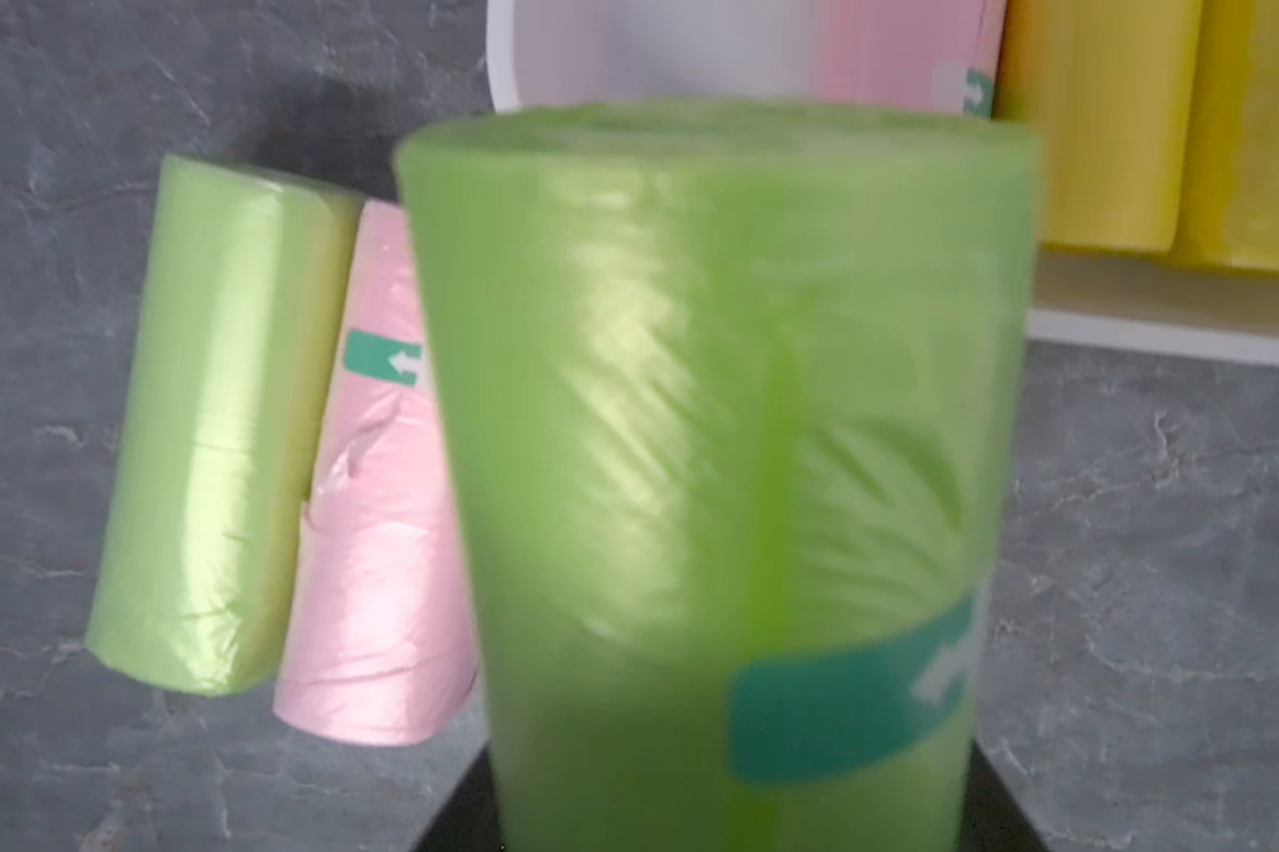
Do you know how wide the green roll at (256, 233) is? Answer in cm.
4.9 cm
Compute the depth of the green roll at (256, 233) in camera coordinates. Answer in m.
0.178 m
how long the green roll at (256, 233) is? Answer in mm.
126 mm
